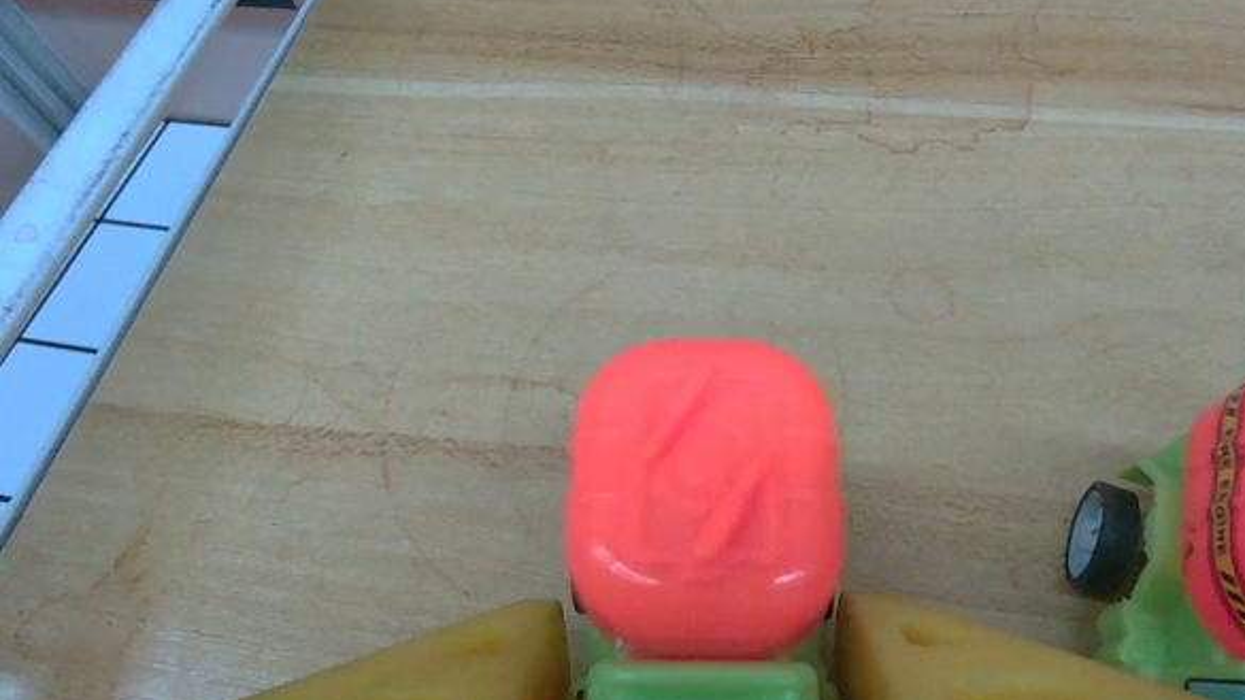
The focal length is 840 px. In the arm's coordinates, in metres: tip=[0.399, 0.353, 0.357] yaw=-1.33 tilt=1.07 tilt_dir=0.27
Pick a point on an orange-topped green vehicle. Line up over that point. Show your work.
Orange-topped green vehicle: at (703, 556)
Going straight down, the gripper lands at: (699, 640)
Offset right in the image ≈ 0.002 m
Offset up in the image ≈ 0.000 m
Image right, in the arm's axes = (cos(yaw), sin(yaw)) = (cos(-1.33), sin(-1.33)) = (0.238, -0.971)
Image up, in the arm's axes = (-sin(yaw), cos(yaw)) = (0.971, 0.238)
Move = offset right × image right + offset up × image up = 0.002 × (0.238, -0.971) + 0.000 × (0.971, 0.238) = (0.000, -0.002) m
Target = tip + move = (0.399, 0.353) + (0.000, -0.002) = (0.399, 0.351) m
Length of the move = √(0.000² + (-0.002)²) = 0.002 m
Already lined up (within 0.02 m)? 0.002 < 0.02, so yes
